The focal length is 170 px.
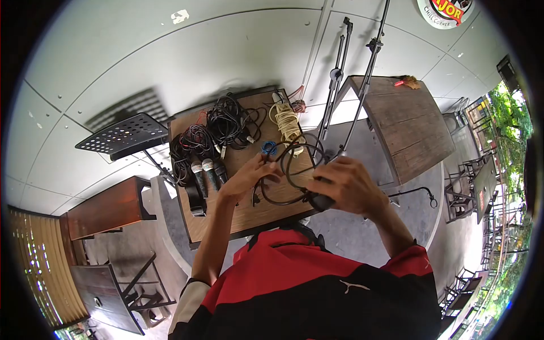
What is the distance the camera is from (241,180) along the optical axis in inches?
13.58

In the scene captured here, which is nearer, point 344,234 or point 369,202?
point 369,202

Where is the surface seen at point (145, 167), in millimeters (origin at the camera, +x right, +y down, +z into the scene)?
(-1145, -87, 1272)

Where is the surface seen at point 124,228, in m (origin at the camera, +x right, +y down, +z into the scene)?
(-1.743, 0.610, 1.433)

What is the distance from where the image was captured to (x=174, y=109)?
27.87 inches

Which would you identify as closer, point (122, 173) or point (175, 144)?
point (175, 144)

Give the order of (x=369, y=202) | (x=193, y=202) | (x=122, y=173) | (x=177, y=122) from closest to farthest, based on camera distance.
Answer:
(x=369, y=202) → (x=193, y=202) → (x=177, y=122) → (x=122, y=173)

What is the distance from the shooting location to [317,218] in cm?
140.6

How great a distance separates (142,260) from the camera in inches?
53.27

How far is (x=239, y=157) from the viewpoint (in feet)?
2.35

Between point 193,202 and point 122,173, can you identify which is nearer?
point 193,202

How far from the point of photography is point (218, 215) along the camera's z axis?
0.34 m

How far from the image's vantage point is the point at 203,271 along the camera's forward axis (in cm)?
31.9

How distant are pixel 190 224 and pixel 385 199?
0.69 m

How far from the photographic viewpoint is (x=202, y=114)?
712 millimetres

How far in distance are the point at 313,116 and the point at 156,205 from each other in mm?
1577

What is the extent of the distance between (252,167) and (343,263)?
28.1 centimetres

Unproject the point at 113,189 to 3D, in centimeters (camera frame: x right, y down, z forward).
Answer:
(-139.6, 10.8, 104.9)

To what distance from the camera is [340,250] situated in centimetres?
138.0

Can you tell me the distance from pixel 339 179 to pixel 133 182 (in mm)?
1550

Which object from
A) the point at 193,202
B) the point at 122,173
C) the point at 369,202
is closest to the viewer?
the point at 369,202

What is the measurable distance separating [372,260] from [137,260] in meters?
2.56

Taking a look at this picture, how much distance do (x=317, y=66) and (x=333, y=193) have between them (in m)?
0.78
